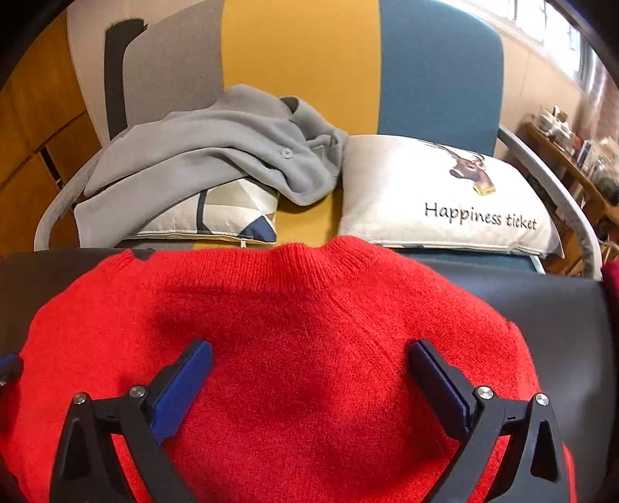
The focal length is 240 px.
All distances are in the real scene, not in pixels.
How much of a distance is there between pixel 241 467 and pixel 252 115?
46.7 cm

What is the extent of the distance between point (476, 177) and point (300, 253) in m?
0.375

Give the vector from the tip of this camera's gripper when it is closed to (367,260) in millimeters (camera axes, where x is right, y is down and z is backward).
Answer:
(32, -42, -1)

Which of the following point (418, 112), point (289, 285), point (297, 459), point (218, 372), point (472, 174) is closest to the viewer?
point (297, 459)

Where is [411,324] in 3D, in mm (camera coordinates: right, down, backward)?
(52, 27, -110)

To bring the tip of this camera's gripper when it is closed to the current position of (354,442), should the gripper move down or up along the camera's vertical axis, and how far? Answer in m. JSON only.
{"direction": "down", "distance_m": 0.035}

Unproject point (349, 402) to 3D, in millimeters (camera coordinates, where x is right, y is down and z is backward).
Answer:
(17, 57, -90)

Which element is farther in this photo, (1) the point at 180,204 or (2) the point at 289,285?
(1) the point at 180,204

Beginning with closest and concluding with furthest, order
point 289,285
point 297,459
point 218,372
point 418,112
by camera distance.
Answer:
point 297,459 < point 218,372 < point 289,285 < point 418,112

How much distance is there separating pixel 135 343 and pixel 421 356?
0.149 metres

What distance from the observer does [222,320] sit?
114 millimetres

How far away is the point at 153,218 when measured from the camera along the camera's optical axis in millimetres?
338

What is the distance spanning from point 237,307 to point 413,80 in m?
0.590

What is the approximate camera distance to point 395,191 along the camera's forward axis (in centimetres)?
31.8

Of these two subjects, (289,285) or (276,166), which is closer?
(289,285)

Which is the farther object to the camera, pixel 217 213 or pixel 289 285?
pixel 217 213

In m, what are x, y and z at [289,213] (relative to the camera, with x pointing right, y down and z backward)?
(-0.035, -0.099, -0.413)

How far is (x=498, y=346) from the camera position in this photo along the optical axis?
0.094 meters

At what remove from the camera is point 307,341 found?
4.20 inches

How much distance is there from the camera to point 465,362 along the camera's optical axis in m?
0.093

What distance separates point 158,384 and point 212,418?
3.2 centimetres

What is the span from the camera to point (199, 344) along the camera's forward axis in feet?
0.305

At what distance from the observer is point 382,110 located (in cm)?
43.8

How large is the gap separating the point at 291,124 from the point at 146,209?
0.308 m

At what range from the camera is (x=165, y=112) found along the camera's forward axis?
1.492ft

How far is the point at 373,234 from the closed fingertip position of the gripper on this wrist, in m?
0.220

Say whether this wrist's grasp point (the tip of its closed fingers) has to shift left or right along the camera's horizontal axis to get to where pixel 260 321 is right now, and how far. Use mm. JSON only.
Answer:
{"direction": "left", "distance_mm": 25}
